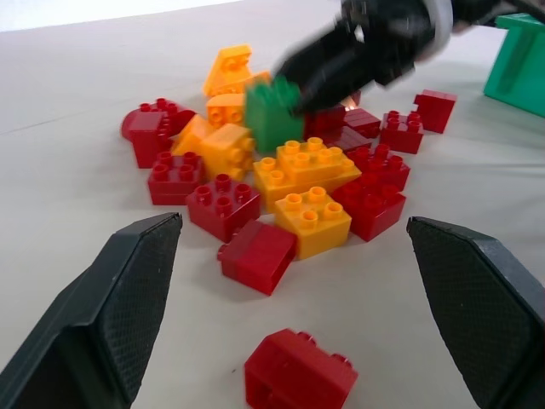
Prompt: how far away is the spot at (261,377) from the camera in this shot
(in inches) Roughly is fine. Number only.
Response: 4

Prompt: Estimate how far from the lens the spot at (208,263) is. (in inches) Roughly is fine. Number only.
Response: 7

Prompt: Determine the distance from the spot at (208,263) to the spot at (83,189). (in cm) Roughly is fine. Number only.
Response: 12

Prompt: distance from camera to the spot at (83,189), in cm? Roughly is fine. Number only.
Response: 23

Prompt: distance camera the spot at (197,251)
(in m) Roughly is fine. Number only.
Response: 0.18

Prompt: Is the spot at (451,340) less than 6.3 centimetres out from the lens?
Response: No.

